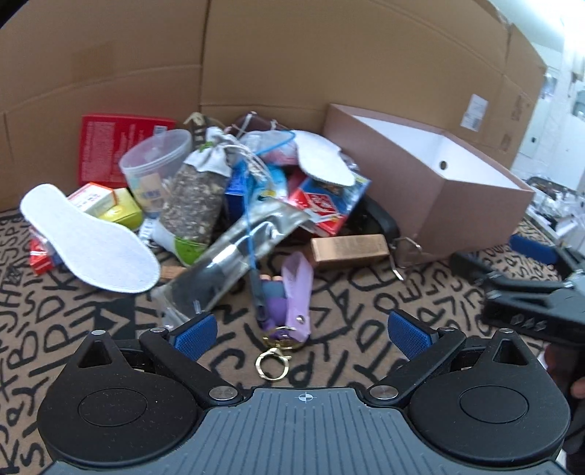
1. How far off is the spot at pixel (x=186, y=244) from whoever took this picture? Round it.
It's about 24 cm away.
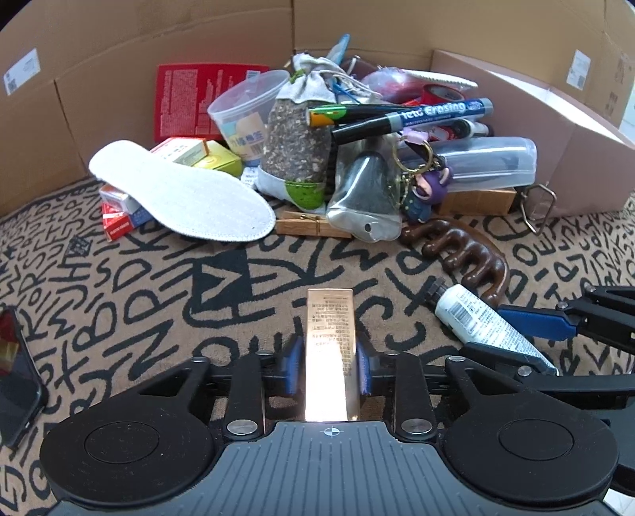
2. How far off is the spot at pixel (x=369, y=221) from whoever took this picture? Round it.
It's about 20 cm away.
